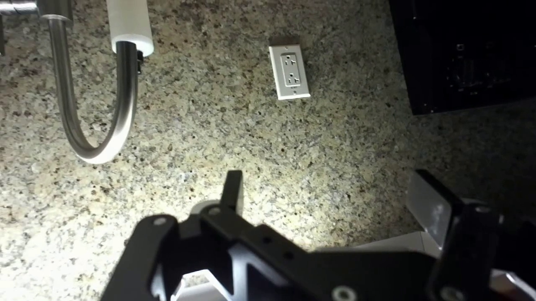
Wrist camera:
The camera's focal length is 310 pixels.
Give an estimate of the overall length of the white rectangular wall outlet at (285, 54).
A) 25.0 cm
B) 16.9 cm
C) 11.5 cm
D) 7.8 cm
C
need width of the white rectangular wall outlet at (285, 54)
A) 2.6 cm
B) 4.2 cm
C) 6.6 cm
C
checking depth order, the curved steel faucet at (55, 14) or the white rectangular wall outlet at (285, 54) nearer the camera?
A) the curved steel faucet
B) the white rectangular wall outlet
A
